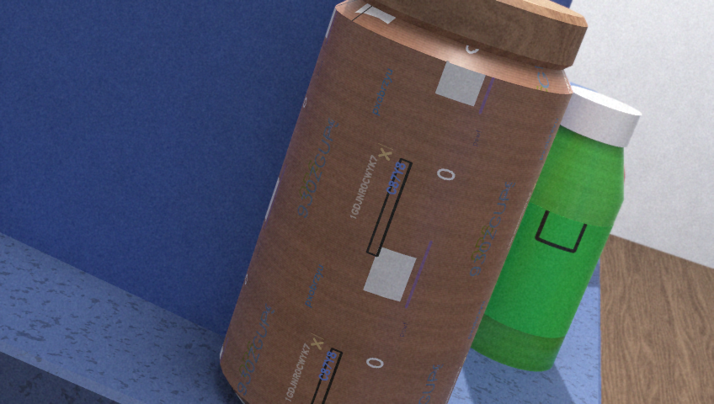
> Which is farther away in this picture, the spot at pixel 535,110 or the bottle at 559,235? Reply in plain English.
Of the spot at pixel 535,110 and the bottle at 559,235, the more distant from the viewpoint is the bottle at 559,235.
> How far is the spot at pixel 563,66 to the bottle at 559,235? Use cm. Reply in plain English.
A string stretched from the spot at pixel 563,66 to the bottle at 559,235 would measure 12.4cm.
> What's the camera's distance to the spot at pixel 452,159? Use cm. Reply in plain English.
The camera's distance to the spot at pixel 452,159 comes out to 27.8cm.
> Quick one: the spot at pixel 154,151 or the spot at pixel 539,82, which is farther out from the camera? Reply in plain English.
Of the spot at pixel 539,82 and the spot at pixel 154,151, the camera is farther from the spot at pixel 154,151.
